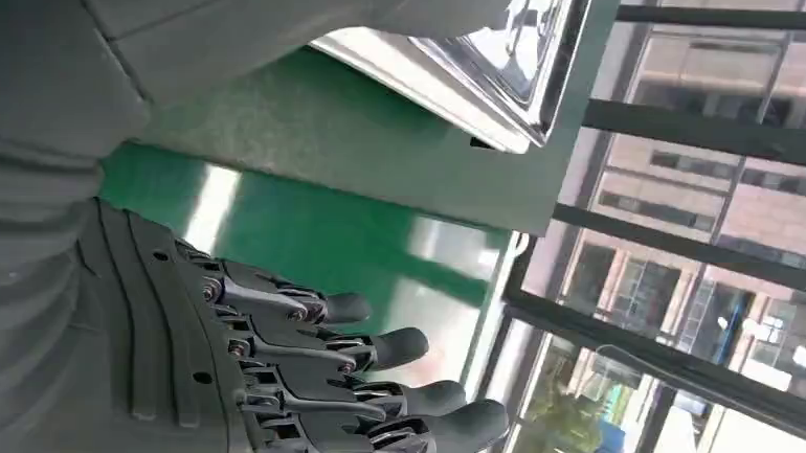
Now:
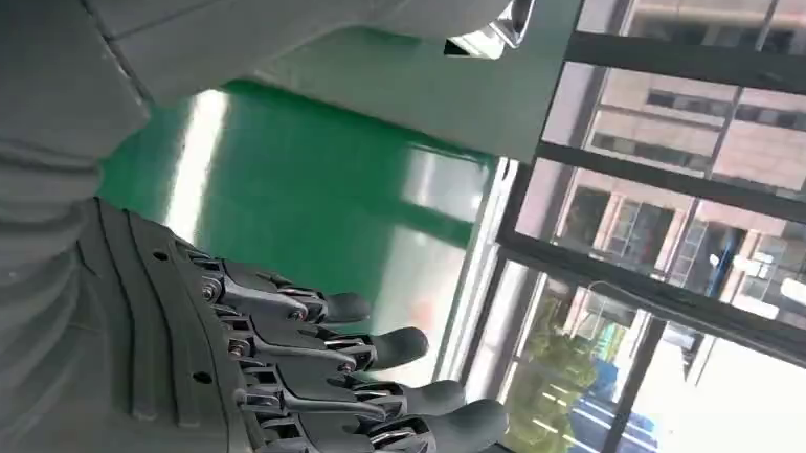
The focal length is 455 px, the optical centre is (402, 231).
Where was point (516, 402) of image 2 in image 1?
out of view
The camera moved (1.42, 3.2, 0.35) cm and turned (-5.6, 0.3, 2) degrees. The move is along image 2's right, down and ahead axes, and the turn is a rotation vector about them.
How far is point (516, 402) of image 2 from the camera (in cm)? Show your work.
Same point in image 1: out of view, so can't triangulate
Depth by eye ≈ 238.9 cm
